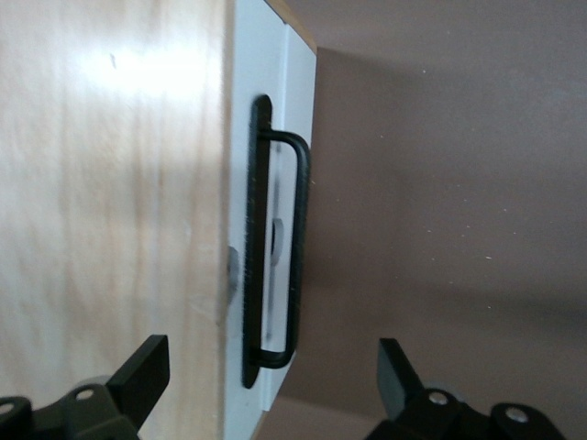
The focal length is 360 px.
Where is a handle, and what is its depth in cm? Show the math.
Pixel: (258, 357)
Edge pixels: (271, 368), (281, 131)
Apparent size = √((281 − 271)² + (368 − 131)²) = 237 px
Physical size ≈ 15.8 cm
Distance from the camera = focal length × physical size ÷ apparent size = 360 × 15.8 ÷ 237 = 24.0 cm
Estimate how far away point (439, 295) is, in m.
0.373
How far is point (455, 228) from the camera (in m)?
0.355
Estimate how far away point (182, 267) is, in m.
0.196
